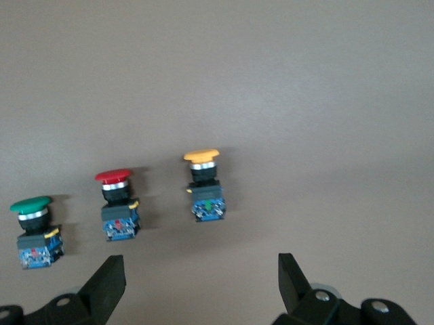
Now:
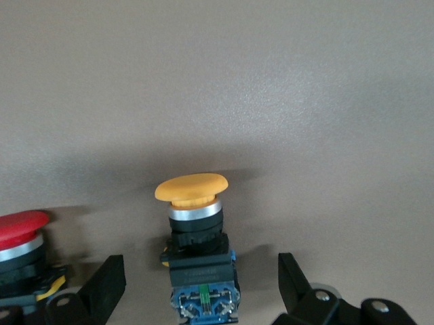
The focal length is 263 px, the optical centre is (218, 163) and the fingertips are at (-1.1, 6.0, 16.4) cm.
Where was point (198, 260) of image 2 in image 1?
[204, 188]
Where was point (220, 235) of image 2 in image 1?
[215, 178]
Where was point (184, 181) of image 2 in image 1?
[197, 151]
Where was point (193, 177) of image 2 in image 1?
[201, 150]
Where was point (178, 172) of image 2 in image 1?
[193, 148]
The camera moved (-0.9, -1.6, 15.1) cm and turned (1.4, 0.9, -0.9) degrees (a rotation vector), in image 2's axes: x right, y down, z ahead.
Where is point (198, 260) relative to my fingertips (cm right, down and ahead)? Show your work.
Match in image 1: (204, 188)
Lens distortion: small
With the camera's turn undone = (204, 188) rotated by (-1.4, -0.9, 0.9) degrees = (199, 194)
Disparity in y = 194 − 260 = -66 px
Pixels from centre = 194 − 163 = 31 px
Depth = (focal length × move down − pixels from centre × move ahead) ÷ disparity = (263 × (-1.6) − 31 × 15.1) ÷ (-66) = (-420.8 − 468.1) ÷ (-66) = -888.9 ÷ (-66) = 13.5 cm
Right of the camera = (x − centre x) × depth ÷ focal length = (198 − 218) × 13.5 ÷ 263 = -1.0 cm
Down from the camera = (y − centre y) × depth ÷ focal length = (260 − 163) × 13.5 ÷ 263 = 5.0 cm
From the fingertips = (right, down, depth) − fingertips = (-1.0, 5.0, 13.5) − (-1.1, 6.0, 16.4) = (0.1, -1.0, -2.9) cm
Between the fingers? maybe
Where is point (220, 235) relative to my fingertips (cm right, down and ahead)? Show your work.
Match in image 1: (215, 178)
Lens distortion: small
With the camera's turn undone = (215, 178) rotated by (-1.4, -0.9, 0.9) degrees = (211, 184)
Disparity in y = 184 − 235 = -51 px
Pixels from centre = 184 − 163 = 21 px
Depth = (focal length × move down − pixels from centre × move ahead) ÷ disparity = (263 × (-1.6) − 21 × 15.1) ÷ (-51) = (-420.8 − 317.1) ÷ (-51) = -737.9 ÷ (-51) = 14.5 cm
Right of the camera = (x − centre x) × depth ÷ focal length = (220 − 218) × 14.5 ÷ 263 = 0.1 cm
Down from the camera = (y − centre y) × depth ÷ focal length = (235 − 163) × 14.5 ÷ 263 = 4.0 cm
From the fingertips = (right, down, depth) − fingertips = (0.1, 4.0, 14.5) − (-1.1, 6.0, 16.4) = (1.2, -2.0, -1.9) cm
Between the fingers? no
